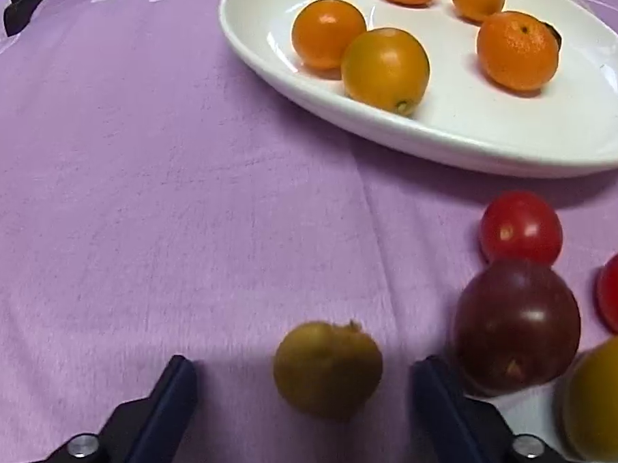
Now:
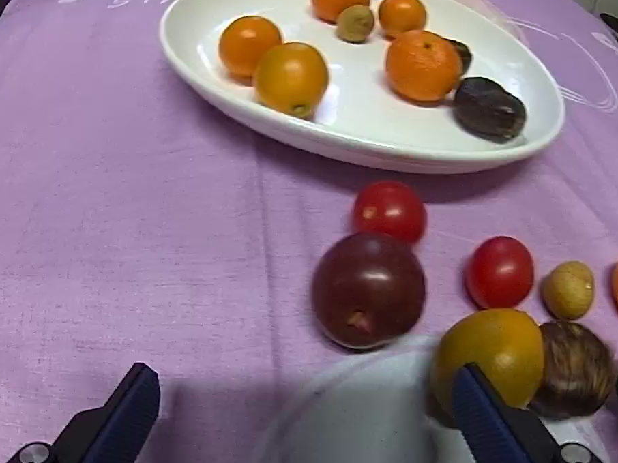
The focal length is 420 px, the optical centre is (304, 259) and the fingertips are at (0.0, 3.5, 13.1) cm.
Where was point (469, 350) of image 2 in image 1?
[611, 385]
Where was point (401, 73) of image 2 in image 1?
[498, 60]
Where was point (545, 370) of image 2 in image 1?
out of view
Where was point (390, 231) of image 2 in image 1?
[530, 253]
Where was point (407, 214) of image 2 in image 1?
[544, 231]
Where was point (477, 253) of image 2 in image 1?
[607, 268]
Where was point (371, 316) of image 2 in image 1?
[527, 363]
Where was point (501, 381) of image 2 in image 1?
out of view
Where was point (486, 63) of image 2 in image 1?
[575, 47]
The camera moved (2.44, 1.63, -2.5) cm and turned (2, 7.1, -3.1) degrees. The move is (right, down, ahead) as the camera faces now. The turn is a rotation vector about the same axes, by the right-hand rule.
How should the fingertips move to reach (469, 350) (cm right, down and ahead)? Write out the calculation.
Same point in image 1: (611, 385)
Lens distortion: too large to triangulate
Depth ≈ 12.0 cm
Right of the camera ≈ 5.1 cm
Down from the camera ≈ 2.8 cm
Offset = (right, down, depth) − fingertips = (5.1, 2.8, 12.0) − (0.0, 3.5, 13.1) = (5.1, -0.7, -1.1) cm
Would the fingertips close on that exact spot? no
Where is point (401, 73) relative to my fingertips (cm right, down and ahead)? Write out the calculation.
Same point in image 1: (498, 60)
Lens distortion: too large to triangulate
Depth ≈ 21.1 cm
Right of the camera ≈ 5.4 cm
Down from the camera ≈ -10.3 cm
Offset = (right, down, depth) − fingertips = (5.4, -10.3, 21.1) − (0.0, 3.5, 13.1) = (5.4, -13.8, 8.0) cm
Would the fingertips close on that exact spot? no
